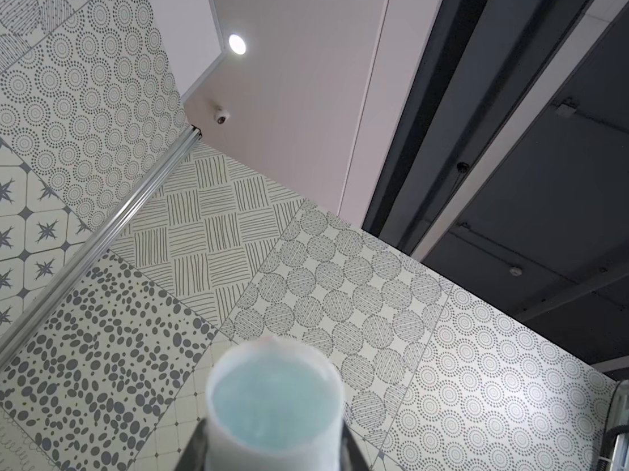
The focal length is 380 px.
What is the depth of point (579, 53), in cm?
141.5
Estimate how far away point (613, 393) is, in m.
0.703
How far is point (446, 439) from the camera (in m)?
0.686
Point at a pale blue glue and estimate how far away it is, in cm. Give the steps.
Position in the image: (275, 403)
Endpoints: (231, 434), (317, 370)
Apparent size = √((317 − 231)² + (434 − 370)²) = 107 px
Actual size ≈ 1.8 cm
Distance from the camera = focal length × actual size / apparent size = 380 × 1.8 / 107 = 6.4 cm
